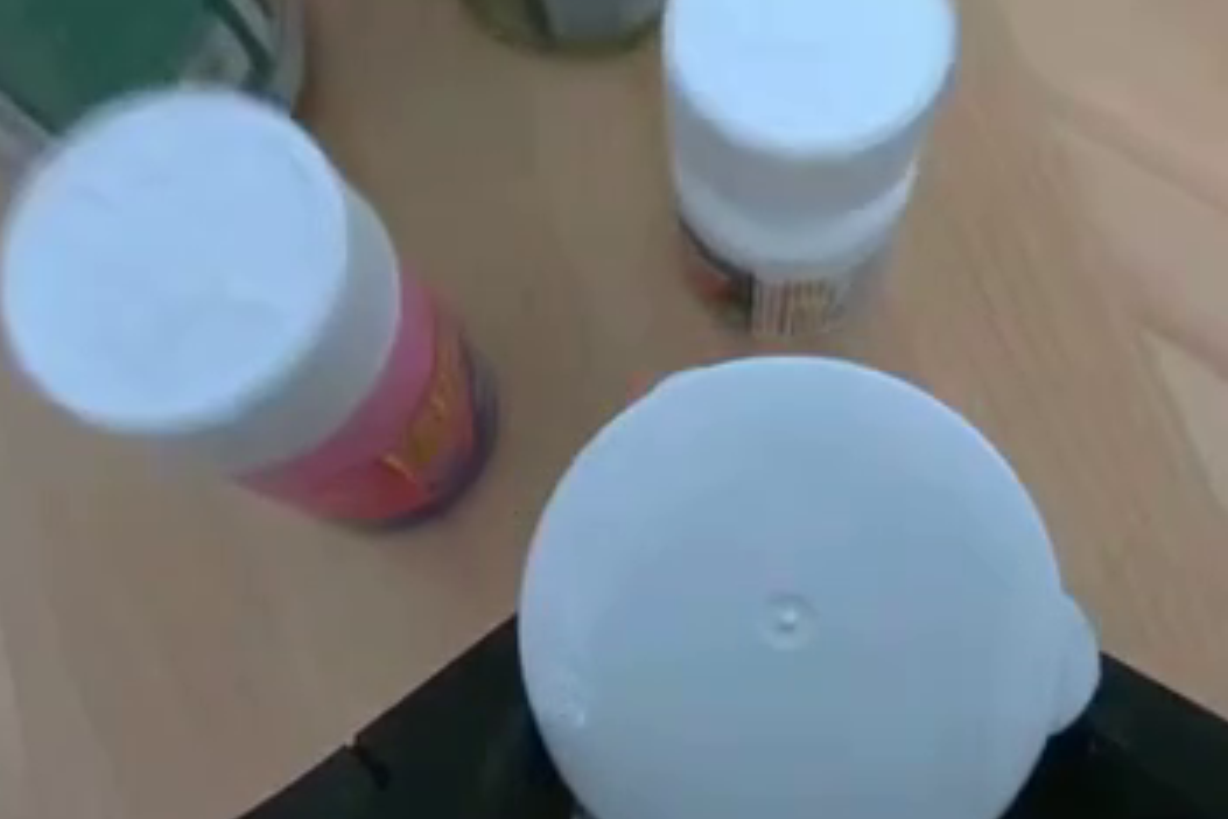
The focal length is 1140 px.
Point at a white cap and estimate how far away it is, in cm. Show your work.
Position in the image: (809, 663)
Opposite edges: (579, 455), (1004, 809)
Size in pixels = sqrt((1004 - 579)**2 + (809 - 455)**2) = 553 px
True size ~ 3.8 cm
Depth = focal length * true size / size in pixels = 1140 * 3.8 / 553 = 7.8 cm
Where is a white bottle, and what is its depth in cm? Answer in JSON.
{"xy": [809, 5], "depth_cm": 12.9}
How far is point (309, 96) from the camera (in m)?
0.207
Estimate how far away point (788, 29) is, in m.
0.128
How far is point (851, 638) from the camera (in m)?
0.078
